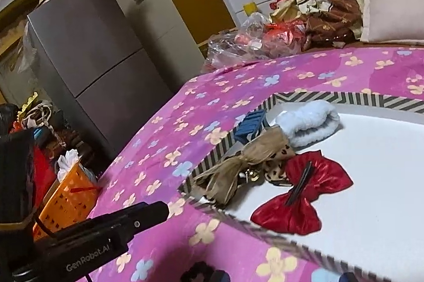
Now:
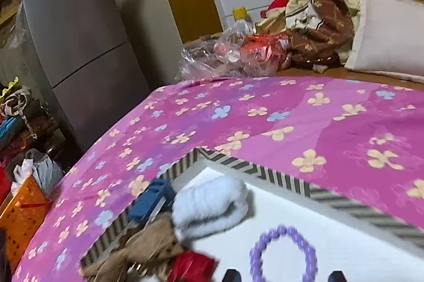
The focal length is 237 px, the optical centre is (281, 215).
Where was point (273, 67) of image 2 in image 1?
[298, 48]
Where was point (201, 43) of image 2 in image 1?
[223, 36]
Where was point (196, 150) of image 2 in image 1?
[274, 96]
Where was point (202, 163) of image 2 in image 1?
[279, 107]
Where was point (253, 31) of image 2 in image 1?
[269, 21]
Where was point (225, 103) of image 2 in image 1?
[271, 75]
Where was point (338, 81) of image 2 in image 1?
[362, 49]
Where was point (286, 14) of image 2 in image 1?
[297, 2]
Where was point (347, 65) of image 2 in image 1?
[362, 39]
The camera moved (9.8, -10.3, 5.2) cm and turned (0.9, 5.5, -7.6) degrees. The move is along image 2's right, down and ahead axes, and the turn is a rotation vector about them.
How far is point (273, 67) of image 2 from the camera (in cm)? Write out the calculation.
Match in image 1: (298, 48)
Lens distortion: too large to triangulate
Depth ≈ 66.5 cm
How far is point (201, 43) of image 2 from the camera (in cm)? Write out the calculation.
Match in image 1: (223, 36)
Lens distortion: too large to triangulate
Depth ≈ 69.1 cm
